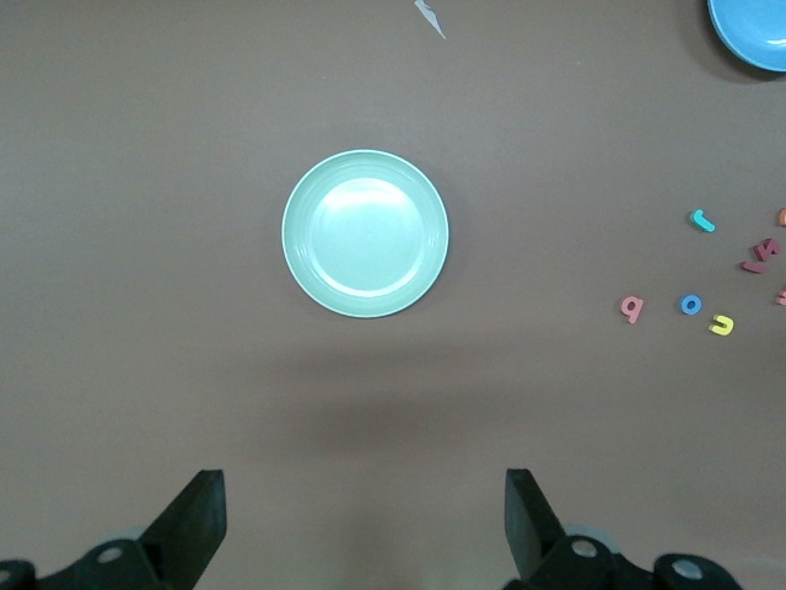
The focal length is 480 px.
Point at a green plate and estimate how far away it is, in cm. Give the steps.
Location: (364, 228)
Edges: (365, 150), (365, 316)
Apparent span = 316 - 150 = 166 px
Real span ≈ 19.7 cm
Depth = focal length * real span / apparent span = 480 * 19.7 / 166 = 57.0 cm
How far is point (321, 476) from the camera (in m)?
0.635
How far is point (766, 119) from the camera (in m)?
0.573
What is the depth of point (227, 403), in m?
0.620
